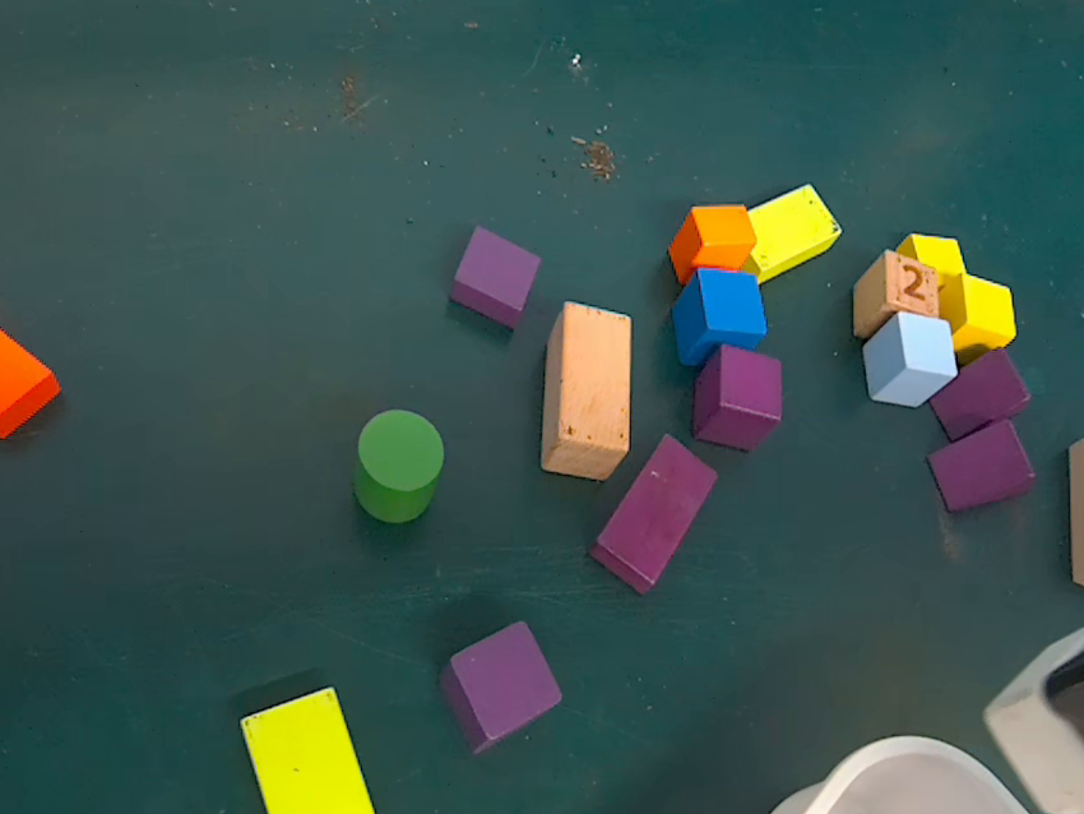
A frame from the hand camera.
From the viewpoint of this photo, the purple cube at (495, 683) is 28.4cm away.
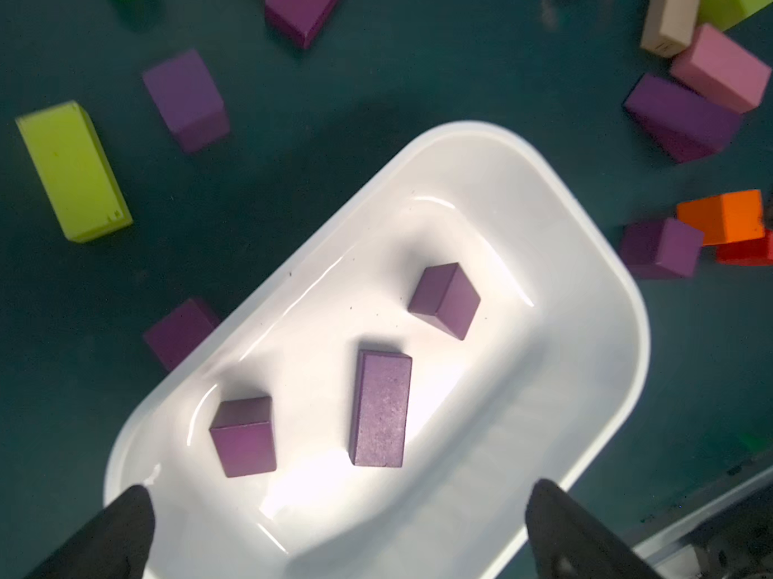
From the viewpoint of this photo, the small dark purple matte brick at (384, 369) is 21.5cm away.
